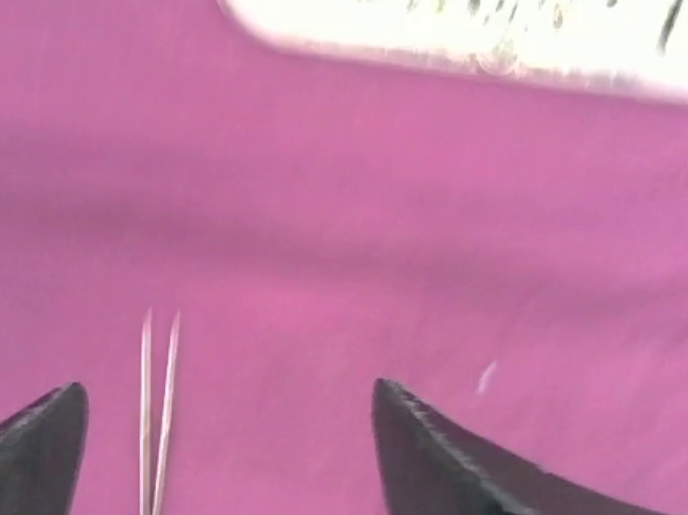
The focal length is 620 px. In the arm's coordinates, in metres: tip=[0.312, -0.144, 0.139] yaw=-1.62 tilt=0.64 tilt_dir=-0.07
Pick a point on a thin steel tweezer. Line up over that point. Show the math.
Thin steel tweezer: at (150, 493)
Spot straight below the gripper: (237, 285)
Offset right in the image ≈ -0.041 m
Offset up in the image ≈ -0.099 m
Image right, in the arm's axes = (cos(yaw), sin(yaw)) = (cos(-1.62), sin(-1.62)) = (-0.049, -0.999)
Image up, in the arm's axes = (-sin(yaw), cos(yaw)) = (0.999, -0.049)
Move = offset right × image right + offset up × image up = -0.041 × (-0.049, -0.999) + (-0.099) × (0.999, -0.049) = (-0.097, 0.046) m
New position = tip + move = (0.312, -0.144) + (-0.097, 0.046) = (0.215, -0.098) m
Length of the move = √((-0.097)² + 0.046²) = 0.107 m
Lined up to begin with (within 0.02 m)? 0.107 ≥ 0.02, so no
